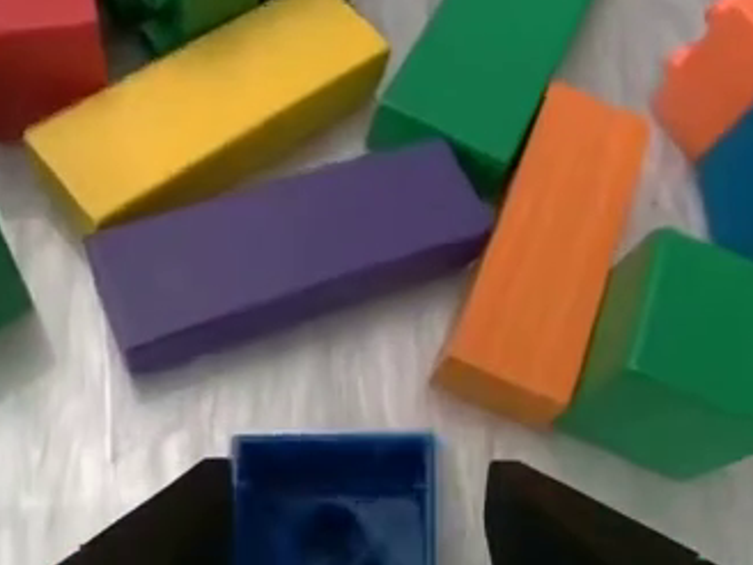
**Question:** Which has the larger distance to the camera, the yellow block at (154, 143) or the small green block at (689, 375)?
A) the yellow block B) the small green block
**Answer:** A) the yellow block

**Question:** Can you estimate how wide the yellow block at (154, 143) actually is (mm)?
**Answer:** 27 mm.

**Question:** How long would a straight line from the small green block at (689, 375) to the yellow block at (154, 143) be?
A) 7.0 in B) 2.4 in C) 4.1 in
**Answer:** C) 4.1 in

